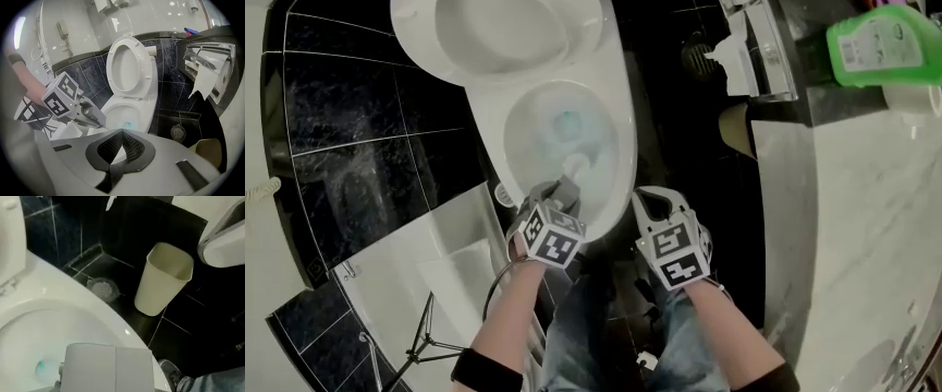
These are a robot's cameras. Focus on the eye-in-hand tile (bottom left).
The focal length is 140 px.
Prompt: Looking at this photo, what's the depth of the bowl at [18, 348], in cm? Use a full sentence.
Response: The range from the camera to the bowl at [18, 348] is 30.0 cm.

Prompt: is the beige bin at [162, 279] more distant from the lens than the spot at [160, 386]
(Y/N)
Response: Y

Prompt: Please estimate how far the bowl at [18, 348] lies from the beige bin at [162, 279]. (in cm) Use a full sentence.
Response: The actual distance between the bowl at [18, 348] and the beige bin at [162, 279] is close to 57.1 cm.

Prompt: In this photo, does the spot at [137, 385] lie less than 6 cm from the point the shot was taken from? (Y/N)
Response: N

